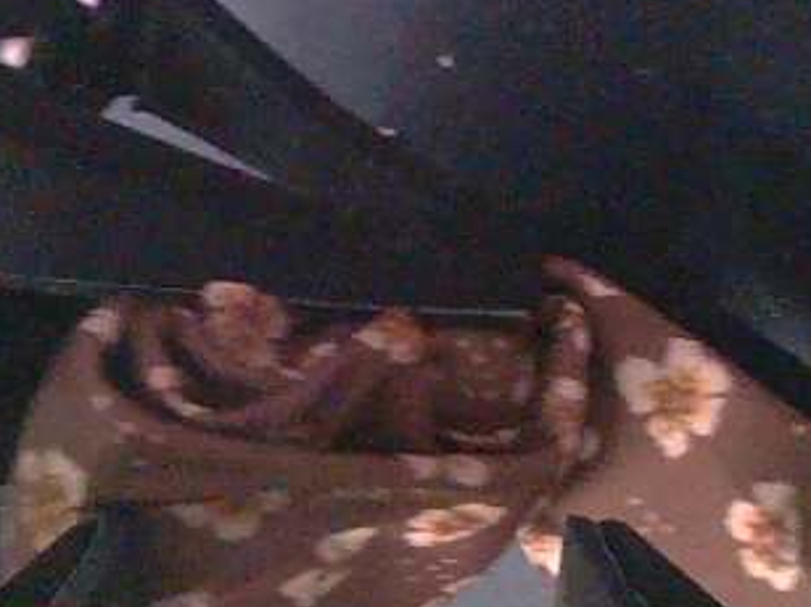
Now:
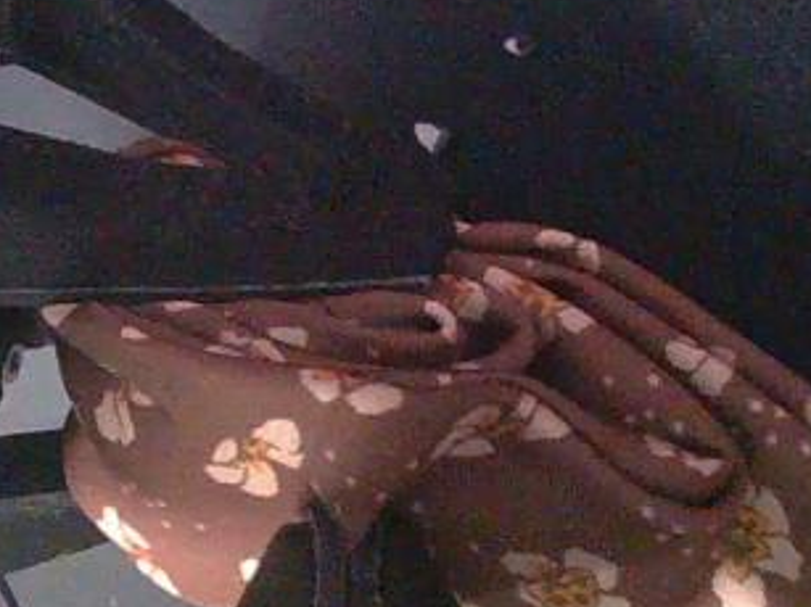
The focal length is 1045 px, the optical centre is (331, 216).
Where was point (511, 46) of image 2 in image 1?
[439, 61]
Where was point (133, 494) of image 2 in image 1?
moved
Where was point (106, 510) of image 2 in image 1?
moved
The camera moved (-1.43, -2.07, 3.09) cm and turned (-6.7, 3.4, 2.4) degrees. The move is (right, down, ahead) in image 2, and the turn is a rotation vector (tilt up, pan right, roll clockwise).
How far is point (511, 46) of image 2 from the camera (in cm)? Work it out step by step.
Same point in image 1: (439, 61)
Lens distortion: small
Without the rotation = (439, 61) rotated by (6.7, -3.4, -2.4) degrees = (369, -69)
Shift in x = 369 - 511 = -142 px
Pixels from centre = 369 - 331 = 38 px
Depth = (focal length * move right - pixels from centre * move ahead) / shift = (1045 * (-1.43) - 38 * 3.09) / (-142) = (-1494.35 - 117.42) / (-142) = -1611.77 / (-142) = 11.4 cm
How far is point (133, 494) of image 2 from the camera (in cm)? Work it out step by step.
Same point in image 1: it moved, so can't triangulate
Depth: about 11.0 cm
